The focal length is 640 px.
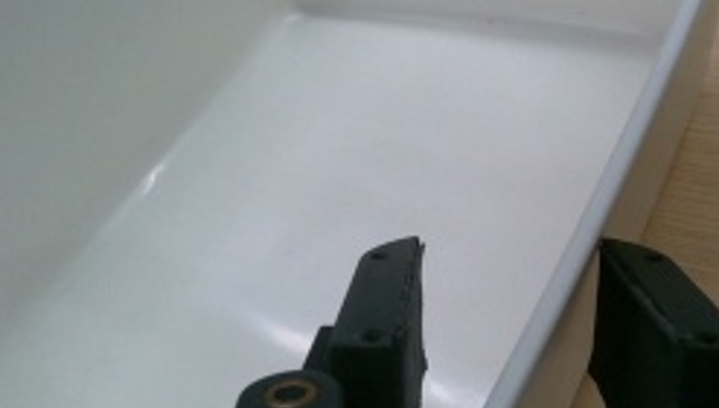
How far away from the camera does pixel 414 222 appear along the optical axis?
0.665 feet

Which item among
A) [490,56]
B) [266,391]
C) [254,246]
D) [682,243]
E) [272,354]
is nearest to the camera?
[266,391]

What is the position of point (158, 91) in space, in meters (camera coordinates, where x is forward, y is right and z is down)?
(0.253, -0.073, -0.041)

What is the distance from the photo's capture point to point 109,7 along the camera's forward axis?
0.768 ft

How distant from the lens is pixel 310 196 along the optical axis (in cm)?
22.4

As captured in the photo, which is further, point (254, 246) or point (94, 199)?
point (94, 199)

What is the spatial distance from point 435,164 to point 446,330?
0.063 m

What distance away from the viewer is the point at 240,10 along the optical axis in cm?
27.4

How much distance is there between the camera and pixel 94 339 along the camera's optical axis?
0.214m

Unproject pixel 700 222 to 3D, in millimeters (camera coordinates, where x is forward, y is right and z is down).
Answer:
(169, 97, 5)

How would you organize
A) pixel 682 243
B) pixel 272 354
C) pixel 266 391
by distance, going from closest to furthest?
pixel 266 391
pixel 682 243
pixel 272 354

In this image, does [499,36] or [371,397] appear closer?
[371,397]

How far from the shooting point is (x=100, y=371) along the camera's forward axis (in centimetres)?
20.6

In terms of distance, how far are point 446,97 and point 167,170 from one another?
109 millimetres

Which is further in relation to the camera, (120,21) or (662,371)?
(120,21)

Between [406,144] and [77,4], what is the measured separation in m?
0.115

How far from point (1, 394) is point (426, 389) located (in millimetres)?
136

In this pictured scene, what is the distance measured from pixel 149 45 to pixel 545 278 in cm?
16.6

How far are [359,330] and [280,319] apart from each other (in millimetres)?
125

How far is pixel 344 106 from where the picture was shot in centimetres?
24.7

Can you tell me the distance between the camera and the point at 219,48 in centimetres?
27.0

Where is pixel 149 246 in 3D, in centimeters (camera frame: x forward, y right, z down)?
(23.3, -7.2, 1.5)

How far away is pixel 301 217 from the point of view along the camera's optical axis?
0.721ft
